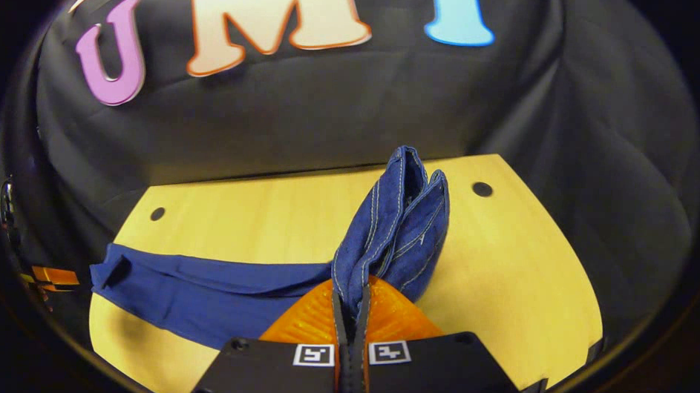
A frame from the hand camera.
Operator: Looking at this photo, what's the depth of the spot at pixel (550, 130)?
Robot: 22.9 in
Operator: Along the viewing direction, how far away is the waist at (397, 222)?
Robot: 5.8 in
Operator: Is the spot at pixel (481, 189) nearer to the camera than the legs at (201, 288), or the other way round?
Robot: the legs at (201, 288)
Operator: Which sits closer to the camera, the table at (528, 273) or the spot at pixel (476, 66), in this frame?
Robot: the table at (528, 273)
Operator: whether the spot at pixel (332, 144) is farther from the viewer than the spot at pixel (445, 296)
Robot: yes
Operator: Which one's nearer, the spot at pixel (324, 307) or the spot at pixel (295, 24)?
Robot: the spot at pixel (324, 307)
